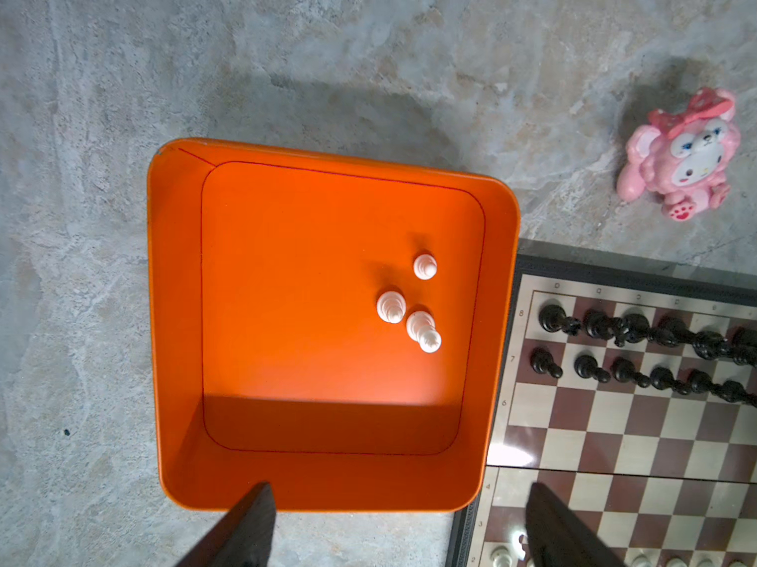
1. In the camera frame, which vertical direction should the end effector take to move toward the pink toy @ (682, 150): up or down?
Up
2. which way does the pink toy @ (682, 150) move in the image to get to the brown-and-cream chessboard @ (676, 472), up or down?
Down
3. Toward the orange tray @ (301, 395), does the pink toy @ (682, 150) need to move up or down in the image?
Down
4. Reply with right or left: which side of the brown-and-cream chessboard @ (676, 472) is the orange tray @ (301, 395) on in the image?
Left
